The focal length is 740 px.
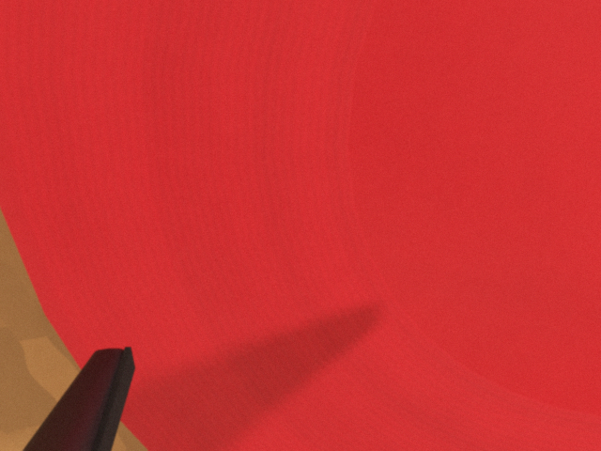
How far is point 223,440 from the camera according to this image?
0.13m

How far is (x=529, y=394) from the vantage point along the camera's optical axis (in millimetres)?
142

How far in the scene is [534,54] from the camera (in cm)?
10.4

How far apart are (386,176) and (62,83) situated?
0.05 metres

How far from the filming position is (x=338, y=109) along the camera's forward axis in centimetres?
10.9

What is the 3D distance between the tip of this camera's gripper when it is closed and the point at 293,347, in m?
0.03

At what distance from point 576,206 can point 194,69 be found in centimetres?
6.4

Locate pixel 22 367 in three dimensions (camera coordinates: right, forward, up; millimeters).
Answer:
(-55, 148, -28)

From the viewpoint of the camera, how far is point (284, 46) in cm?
10.0

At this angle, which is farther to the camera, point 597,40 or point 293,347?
point 293,347

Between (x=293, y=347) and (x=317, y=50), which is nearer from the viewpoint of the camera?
(x=317, y=50)

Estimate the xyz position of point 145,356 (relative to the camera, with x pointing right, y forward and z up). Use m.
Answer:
(-0.025, 0.119, -0.021)

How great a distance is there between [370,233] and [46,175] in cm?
5.2

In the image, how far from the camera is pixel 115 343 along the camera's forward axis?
0.381 feet

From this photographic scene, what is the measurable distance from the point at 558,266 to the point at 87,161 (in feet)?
0.26

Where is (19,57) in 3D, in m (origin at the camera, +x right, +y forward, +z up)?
(-0.034, 0.089, 0.020)

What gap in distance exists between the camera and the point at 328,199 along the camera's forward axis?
0.12m

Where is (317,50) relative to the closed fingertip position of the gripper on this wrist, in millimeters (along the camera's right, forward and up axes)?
(-11, 2, 42)

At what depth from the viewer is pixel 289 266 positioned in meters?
0.12

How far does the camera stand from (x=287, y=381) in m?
0.13

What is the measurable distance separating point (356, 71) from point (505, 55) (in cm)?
2.1

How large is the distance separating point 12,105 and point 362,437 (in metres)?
0.09
